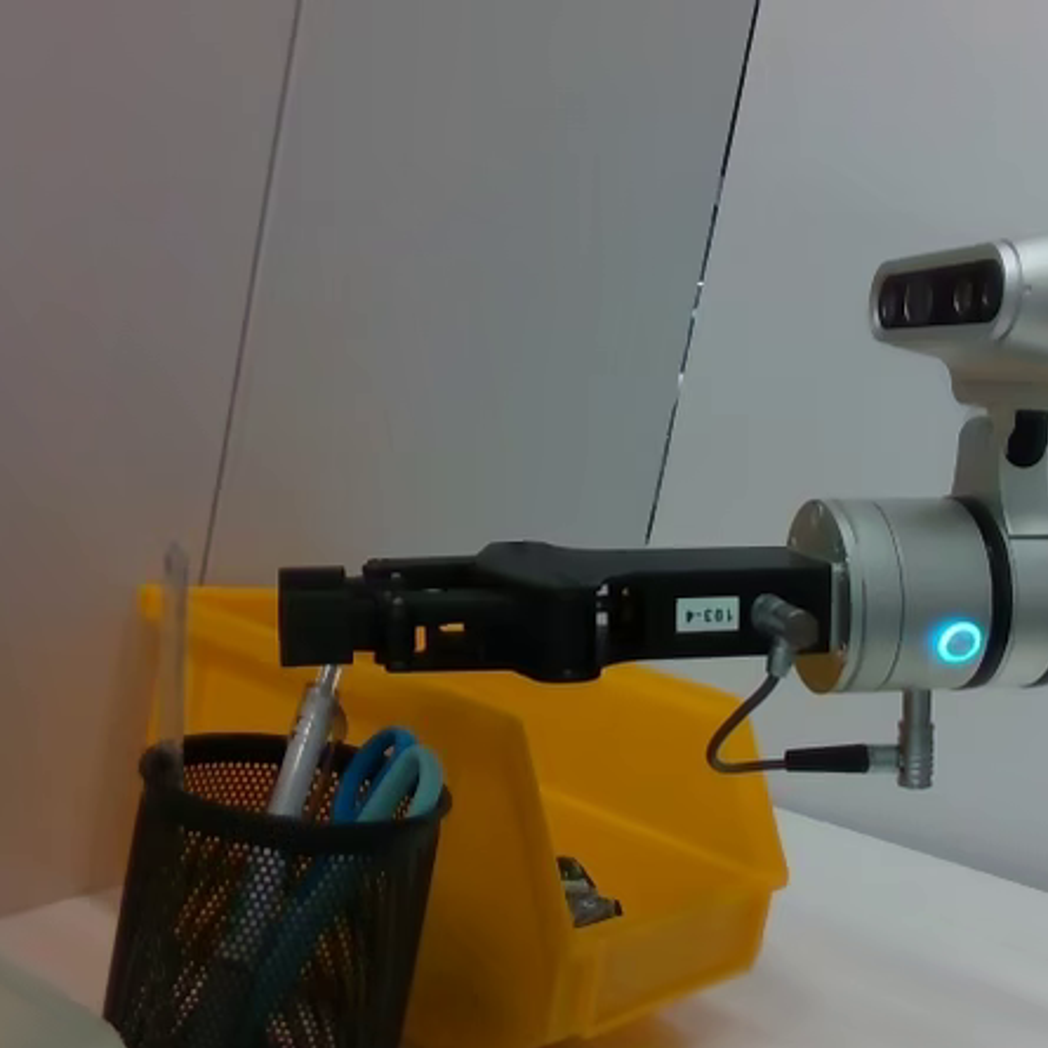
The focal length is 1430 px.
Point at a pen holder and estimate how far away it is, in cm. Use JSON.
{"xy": [267, 936], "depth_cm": 36.0}
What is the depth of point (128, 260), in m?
0.495
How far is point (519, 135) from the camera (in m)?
0.685
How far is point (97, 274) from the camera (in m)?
0.485
